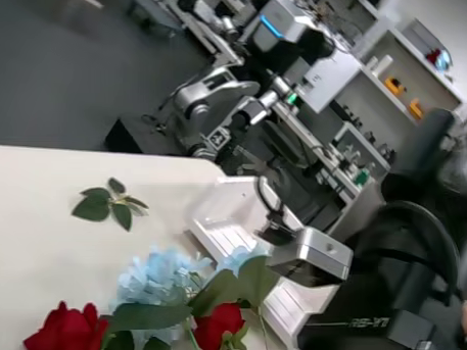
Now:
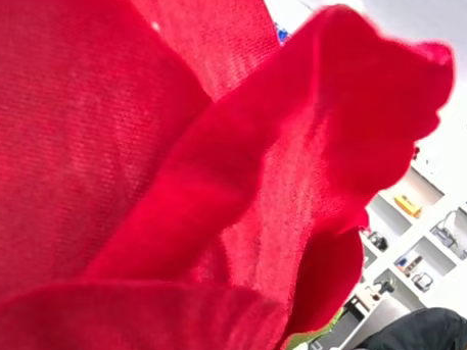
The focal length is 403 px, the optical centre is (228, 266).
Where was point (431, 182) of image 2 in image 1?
[449, 89]
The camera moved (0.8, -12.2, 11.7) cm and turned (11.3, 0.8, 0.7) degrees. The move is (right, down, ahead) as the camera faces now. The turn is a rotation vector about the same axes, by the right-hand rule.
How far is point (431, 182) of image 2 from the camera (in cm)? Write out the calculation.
Match in image 1: (449, 89)
Lens distortion: small
Corrected for the turn = (449, 89) rotated by (-11.3, -0.8, -0.7) degrees = (427, 176)
Parallax in y = 176 − 182 = -6 px, too small to triangulate
Depth ≈ 520.4 cm
